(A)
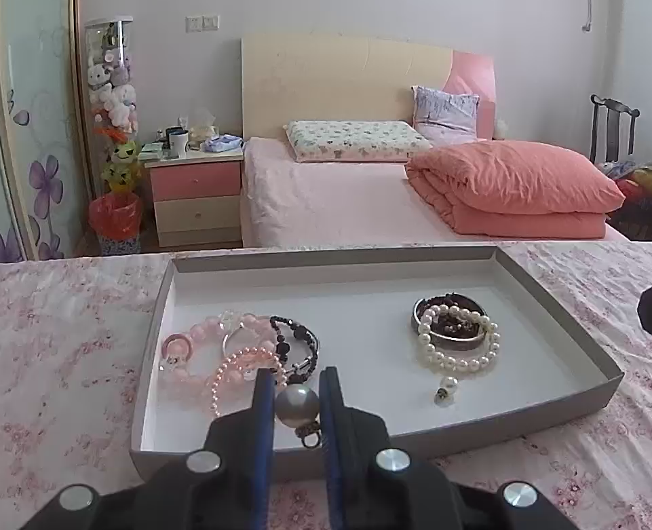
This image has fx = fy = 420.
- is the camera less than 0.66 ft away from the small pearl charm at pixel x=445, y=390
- No.
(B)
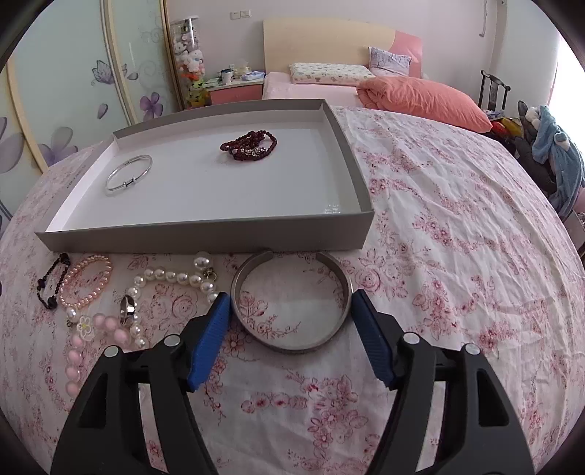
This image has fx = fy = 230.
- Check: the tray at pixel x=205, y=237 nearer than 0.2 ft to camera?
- No.
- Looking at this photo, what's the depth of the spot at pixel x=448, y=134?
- 0.9 ft.
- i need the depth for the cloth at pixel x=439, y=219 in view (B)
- 0.5 ft.
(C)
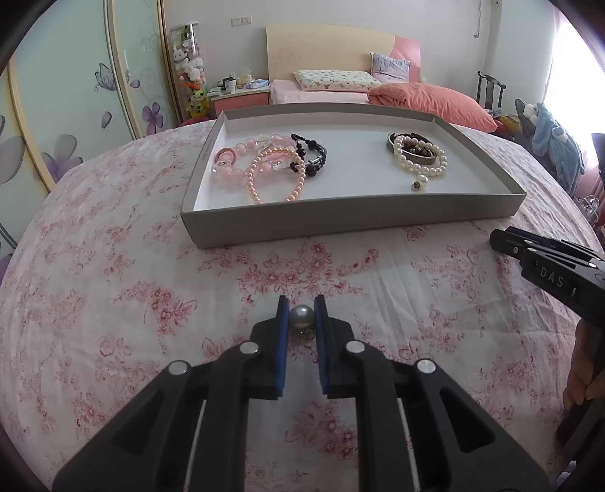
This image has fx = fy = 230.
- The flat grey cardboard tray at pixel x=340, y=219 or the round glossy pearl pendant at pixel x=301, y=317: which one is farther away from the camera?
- The flat grey cardboard tray.
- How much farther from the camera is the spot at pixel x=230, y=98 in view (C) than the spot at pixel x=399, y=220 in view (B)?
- 4.4 ft.
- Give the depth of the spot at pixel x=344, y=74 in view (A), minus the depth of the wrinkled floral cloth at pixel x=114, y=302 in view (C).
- 6.4 ft.
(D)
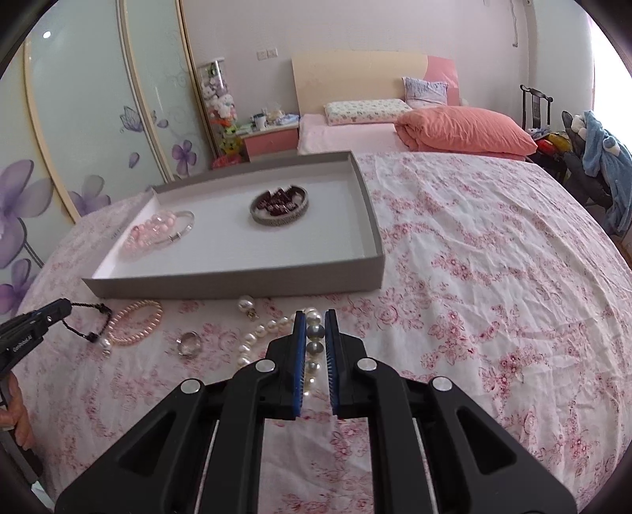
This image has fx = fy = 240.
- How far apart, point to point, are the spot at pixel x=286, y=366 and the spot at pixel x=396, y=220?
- 0.6 ft.
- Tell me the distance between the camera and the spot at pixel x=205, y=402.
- 0.2 ft.
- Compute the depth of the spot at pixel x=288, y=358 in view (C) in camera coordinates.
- 0.4 ft.
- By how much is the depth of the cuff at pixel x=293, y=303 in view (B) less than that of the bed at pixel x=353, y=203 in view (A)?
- 4.2 ft.
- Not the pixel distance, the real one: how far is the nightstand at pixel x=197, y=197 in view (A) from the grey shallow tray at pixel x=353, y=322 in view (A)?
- 5.7 ft.
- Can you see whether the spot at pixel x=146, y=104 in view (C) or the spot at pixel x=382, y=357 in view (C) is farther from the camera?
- The spot at pixel x=146, y=104 in view (C).
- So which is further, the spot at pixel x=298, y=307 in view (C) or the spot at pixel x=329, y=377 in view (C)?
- The spot at pixel x=298, y=307 in view (C).
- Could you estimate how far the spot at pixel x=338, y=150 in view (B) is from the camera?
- 0.6 ft.
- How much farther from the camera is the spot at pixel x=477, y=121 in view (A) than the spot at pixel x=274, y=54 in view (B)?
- 2.6 ft.
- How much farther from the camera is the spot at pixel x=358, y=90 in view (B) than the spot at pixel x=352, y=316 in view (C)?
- 3.5 ft.
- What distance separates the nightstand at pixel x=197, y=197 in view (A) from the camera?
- 6.3 ft.
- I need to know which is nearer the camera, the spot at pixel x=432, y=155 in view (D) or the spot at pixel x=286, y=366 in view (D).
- The spot at pixel x=286, y=366 in view (D).
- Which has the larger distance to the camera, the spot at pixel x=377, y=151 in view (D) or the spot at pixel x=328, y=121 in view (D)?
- The spot at pixel x=328, y=121 in view (D).
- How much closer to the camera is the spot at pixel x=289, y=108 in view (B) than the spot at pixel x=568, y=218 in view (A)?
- 3.2 ft.
